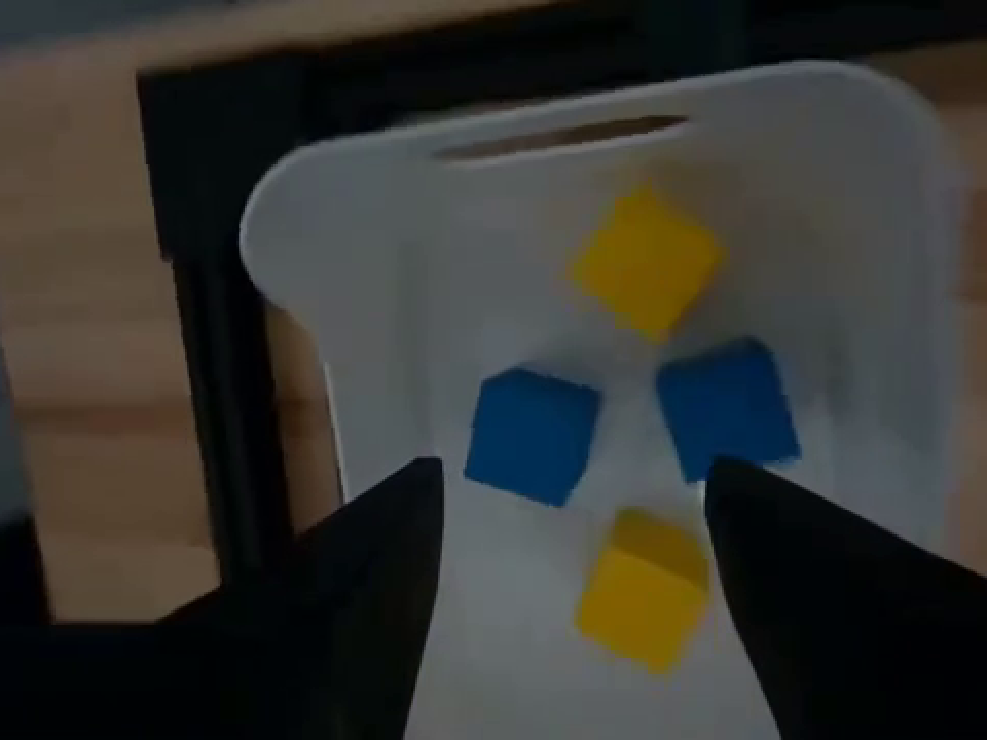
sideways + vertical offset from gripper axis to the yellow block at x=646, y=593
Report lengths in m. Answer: Correction is 0.025 m to the right and 0.065 m down.
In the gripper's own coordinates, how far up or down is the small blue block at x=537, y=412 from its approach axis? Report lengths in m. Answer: In the tool frame, the vertical correction needed to align with the small blue block at x=537, y=412 is 0.020 m down.
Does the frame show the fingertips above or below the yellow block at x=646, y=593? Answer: The fingertips appear above the yellow block at x=646, y=593 in the frame.
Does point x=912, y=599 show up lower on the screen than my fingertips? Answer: Yes.
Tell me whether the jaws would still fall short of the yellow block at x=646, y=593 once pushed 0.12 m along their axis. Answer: no
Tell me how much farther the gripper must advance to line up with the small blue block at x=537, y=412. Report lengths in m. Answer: Roughly 0.081 m.
